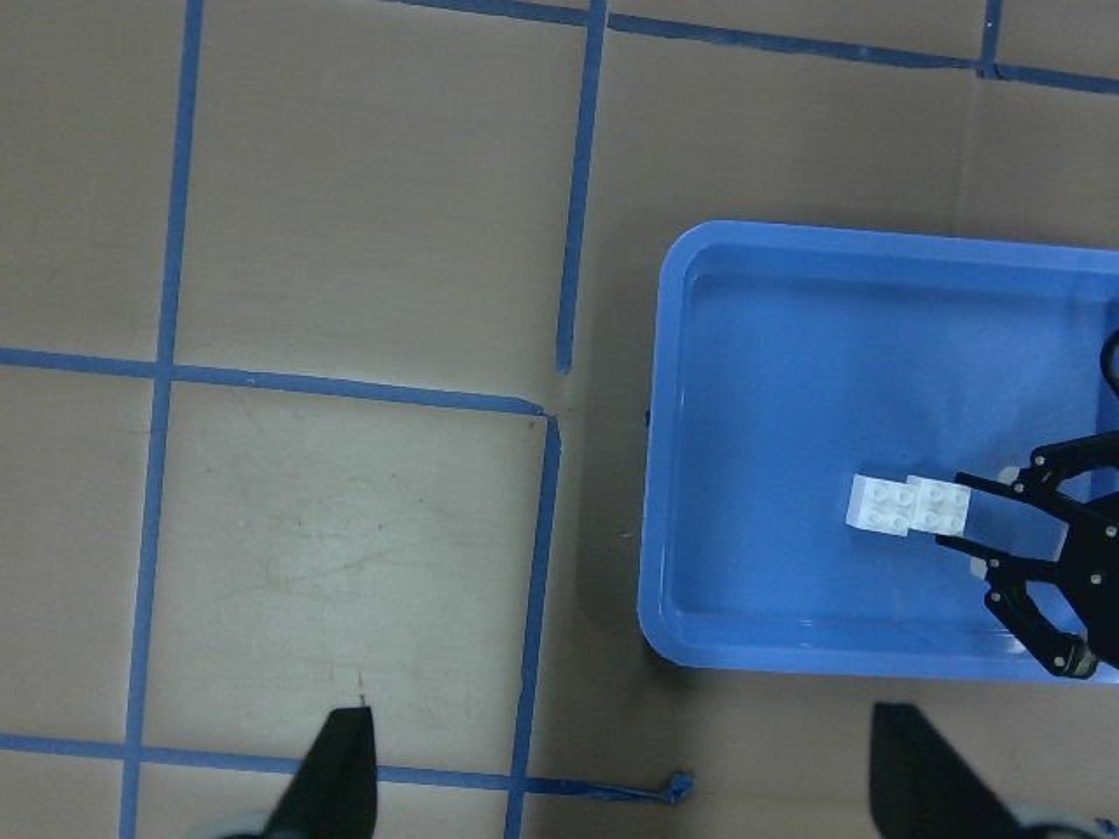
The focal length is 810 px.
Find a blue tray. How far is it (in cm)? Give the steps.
Position in the image: (826, 357)
Edge pixels: (867, 674), (897, 234)
Size in the image = sqrt((897 - 867)^2 + (674 - 234)^2) = 441 px
Real size: about 26.6 cm
Depth = focal length * real size / size in the image = 810 * 26.6 / 441 = 48.9 cm
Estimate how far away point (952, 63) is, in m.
0.506
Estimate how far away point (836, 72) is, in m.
0.503
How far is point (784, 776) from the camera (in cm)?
52.2
